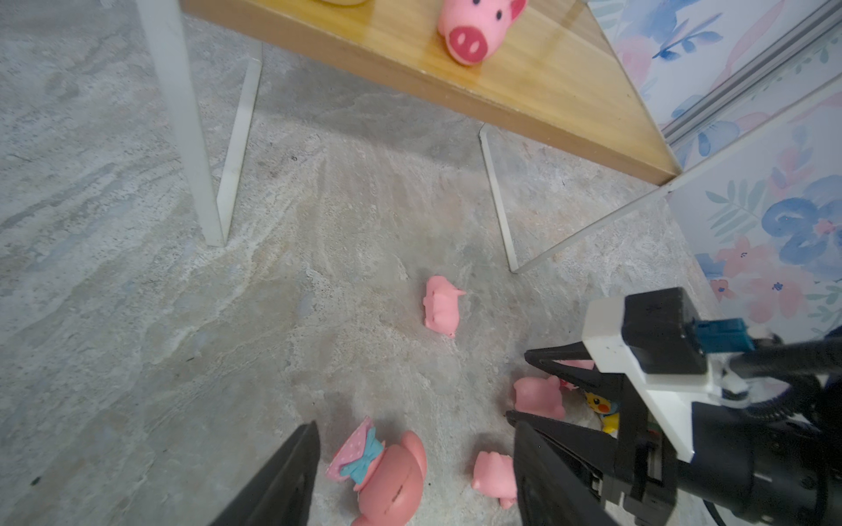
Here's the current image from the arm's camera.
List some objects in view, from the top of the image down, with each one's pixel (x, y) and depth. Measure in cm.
- pink pig toy: [472, 30]; 12.2 cm
- wooden table: [554, 79]; 17.7 cm
- pink pig toy: [440, 303]; 24.2 cm
- pink pig toy: [494, 474]; 20.9 cm
- pink pig toy: [389, 481]; 16.9 cm

